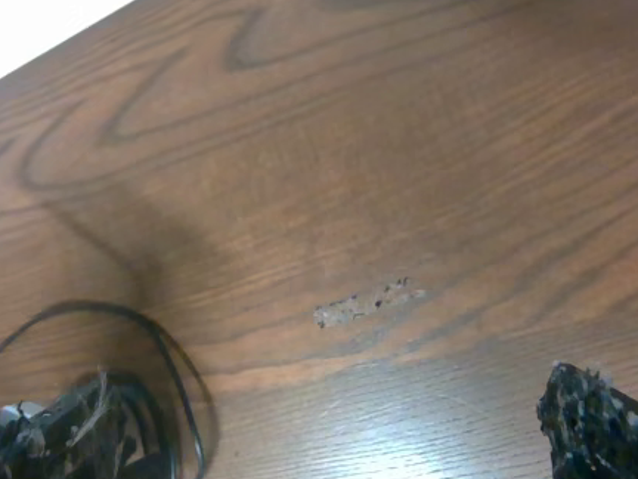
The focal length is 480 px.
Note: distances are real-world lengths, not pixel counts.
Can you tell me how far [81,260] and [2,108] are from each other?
183 mm

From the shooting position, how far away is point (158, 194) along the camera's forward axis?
1.320 feet

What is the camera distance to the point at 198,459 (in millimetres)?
380

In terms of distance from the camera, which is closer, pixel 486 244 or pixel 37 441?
pixel 37 441

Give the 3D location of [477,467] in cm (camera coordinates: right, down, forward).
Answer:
(10.4, 14.9, 31.0)

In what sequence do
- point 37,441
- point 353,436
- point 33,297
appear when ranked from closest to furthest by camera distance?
point 37,441 → point 353,436 → point 33,297

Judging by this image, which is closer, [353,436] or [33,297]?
[353,436]

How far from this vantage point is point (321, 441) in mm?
346

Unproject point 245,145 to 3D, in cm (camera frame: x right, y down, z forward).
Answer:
(-5.7, -7.3, 37.6)

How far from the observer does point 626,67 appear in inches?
11.43

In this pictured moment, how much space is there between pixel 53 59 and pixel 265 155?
0.801 feet

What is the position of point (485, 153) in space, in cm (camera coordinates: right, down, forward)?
(11.0, -5.7, 31.6)

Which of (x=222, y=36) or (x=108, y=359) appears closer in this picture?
(x=222, y=36)

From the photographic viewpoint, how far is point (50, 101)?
1.468 ft

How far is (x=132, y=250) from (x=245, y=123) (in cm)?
14.7

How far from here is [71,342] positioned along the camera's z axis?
0.428 m

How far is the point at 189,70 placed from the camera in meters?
0.397

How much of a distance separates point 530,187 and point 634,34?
0.108m

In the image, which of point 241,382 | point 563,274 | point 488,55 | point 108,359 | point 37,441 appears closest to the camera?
point 37,441

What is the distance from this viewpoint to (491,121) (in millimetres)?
316

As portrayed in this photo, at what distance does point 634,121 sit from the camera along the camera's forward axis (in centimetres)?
28.8

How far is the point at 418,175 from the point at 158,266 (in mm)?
224

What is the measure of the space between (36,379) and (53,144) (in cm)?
21.9
